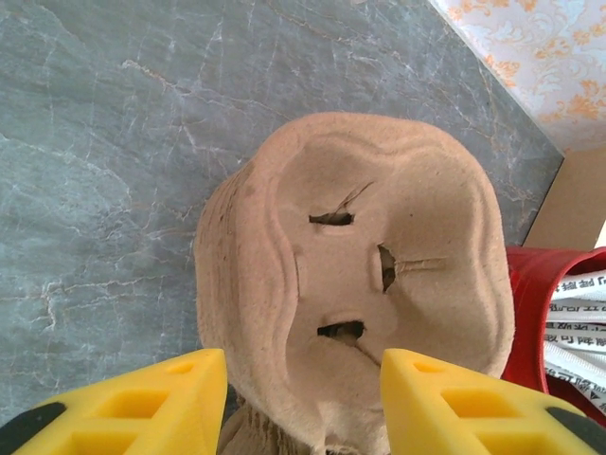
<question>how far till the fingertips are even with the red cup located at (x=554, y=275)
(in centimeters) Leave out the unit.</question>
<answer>6.8</answer>
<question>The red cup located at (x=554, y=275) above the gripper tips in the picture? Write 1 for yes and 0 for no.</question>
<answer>1</answer>
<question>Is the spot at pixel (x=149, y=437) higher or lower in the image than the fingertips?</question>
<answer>lower</answer>
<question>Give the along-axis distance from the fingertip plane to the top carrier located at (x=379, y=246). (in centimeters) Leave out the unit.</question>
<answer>8.5</answer>
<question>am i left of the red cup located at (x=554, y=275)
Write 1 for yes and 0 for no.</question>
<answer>1</answer>
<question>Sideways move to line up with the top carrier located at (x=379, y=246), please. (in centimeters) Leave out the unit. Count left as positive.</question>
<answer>-3.5</answer>
